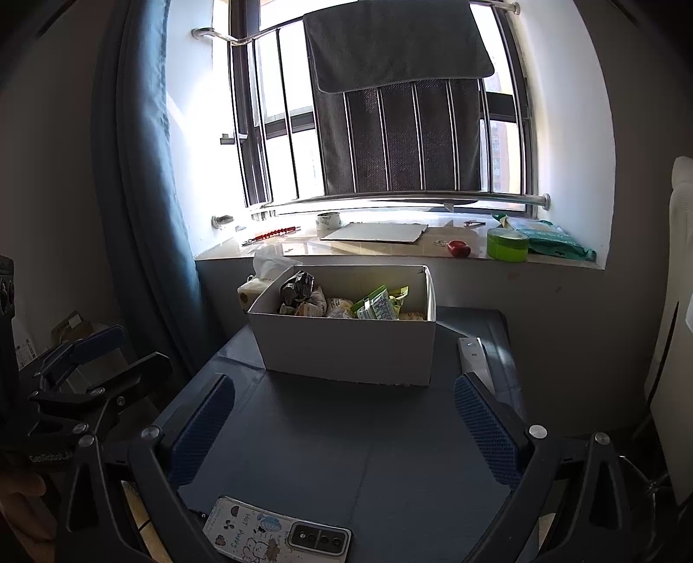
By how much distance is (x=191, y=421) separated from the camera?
0.07m

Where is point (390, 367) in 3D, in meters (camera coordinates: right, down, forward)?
(0.072, 0.100, 0.375)

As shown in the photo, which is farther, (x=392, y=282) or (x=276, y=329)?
(x=392, y=282)

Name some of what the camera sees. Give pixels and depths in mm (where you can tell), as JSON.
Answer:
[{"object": "cartoon case", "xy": [277, 535]}, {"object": "dark grey table", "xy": [347, 451], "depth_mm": 297}, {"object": "white remote", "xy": [472, 353], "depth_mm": 401}, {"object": "green tub", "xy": [507, 243], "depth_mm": 463}, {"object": "white cardboard box", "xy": [347, 351], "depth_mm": 379}]

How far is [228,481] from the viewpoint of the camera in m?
0.26

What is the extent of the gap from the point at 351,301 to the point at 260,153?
2.923ft

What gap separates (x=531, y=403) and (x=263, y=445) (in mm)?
767

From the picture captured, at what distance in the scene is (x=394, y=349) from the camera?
0.36 meters

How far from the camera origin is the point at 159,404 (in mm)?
863

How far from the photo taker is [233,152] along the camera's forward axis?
94.3 centimetres

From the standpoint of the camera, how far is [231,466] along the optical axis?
0.911ft

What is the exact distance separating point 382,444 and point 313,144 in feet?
3.30

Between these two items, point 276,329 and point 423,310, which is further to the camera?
point 423,310

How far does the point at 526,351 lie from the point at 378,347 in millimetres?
472

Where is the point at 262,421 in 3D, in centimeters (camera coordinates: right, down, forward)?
(-11.5, 17.9, 34.8)

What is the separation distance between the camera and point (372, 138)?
32.90 inches

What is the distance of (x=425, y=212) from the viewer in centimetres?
96.0
